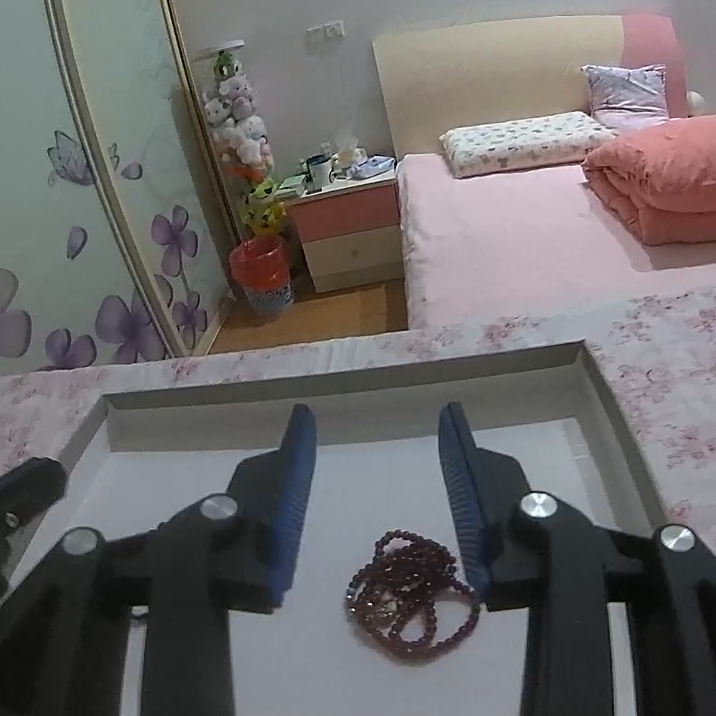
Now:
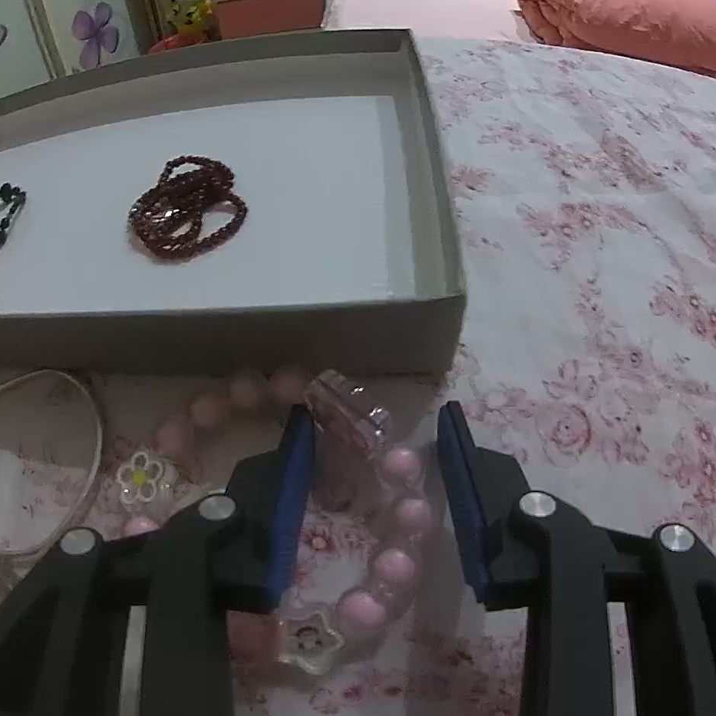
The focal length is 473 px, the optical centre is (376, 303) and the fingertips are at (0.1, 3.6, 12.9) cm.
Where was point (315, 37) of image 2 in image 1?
[483, 356]
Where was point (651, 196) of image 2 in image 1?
out of view
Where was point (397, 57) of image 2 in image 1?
[572, 369]
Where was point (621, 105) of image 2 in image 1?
out of view
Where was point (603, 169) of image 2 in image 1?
out of view
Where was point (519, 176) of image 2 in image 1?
[711, 502]
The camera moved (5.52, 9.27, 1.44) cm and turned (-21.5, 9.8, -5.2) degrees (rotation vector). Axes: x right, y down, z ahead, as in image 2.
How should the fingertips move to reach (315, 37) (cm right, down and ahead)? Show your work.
In image 1: (483, 356)
Lens distortion: too large to triangulate
Depth ~ 24.6 cm
Right of the camera ~ -3.6 cm
Down from the camera ~ -15.7 cm
From the fingertips = (right, down, depth) - fingertips = (-3.6, -15.7, 24.6) - (0.1, 3.6, 12.9) = (-3.7, -19.3, 11.7) cm
Between the fingers? no
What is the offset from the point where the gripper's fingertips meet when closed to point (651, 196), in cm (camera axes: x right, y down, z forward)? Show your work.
In image 1: out of view, so can't triangulate
Depth ~ 19.7 cm
Right of the camera ~ 13.3 cm
Down from the camera ~ -5.2 cm
From the fingertips = (right, down, depth) - fingertips = (13.3, -5.2, 19.7) - (0.1, 3.6, 12.9) = (13.2, -8.8, 6.8) cm
Between the fingers? no
